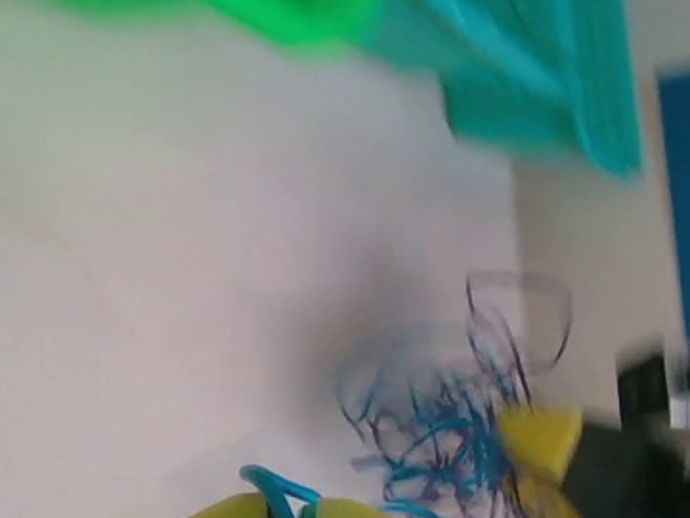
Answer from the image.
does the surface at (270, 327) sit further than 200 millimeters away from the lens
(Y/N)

Y

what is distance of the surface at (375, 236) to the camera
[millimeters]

465 millimeters

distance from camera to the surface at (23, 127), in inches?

9.7 inches

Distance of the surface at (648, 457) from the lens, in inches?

13.8 inches

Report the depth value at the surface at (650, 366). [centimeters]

40.3 centimeters

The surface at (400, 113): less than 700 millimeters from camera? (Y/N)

Y

